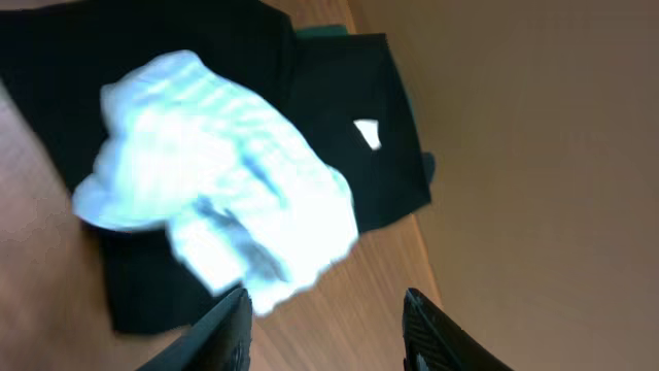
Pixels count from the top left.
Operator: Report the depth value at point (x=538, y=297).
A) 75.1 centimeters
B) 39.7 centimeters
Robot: B)
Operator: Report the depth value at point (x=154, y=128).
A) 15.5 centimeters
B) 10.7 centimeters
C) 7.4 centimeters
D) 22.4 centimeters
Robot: A)
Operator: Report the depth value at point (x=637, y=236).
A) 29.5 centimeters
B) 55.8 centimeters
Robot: A)
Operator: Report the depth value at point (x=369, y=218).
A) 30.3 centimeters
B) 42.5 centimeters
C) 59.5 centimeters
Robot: A)
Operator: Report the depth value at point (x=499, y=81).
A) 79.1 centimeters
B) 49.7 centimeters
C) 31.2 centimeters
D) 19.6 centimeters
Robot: C)
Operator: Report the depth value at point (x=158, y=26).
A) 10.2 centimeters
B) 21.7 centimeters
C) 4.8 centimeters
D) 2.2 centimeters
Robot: B)
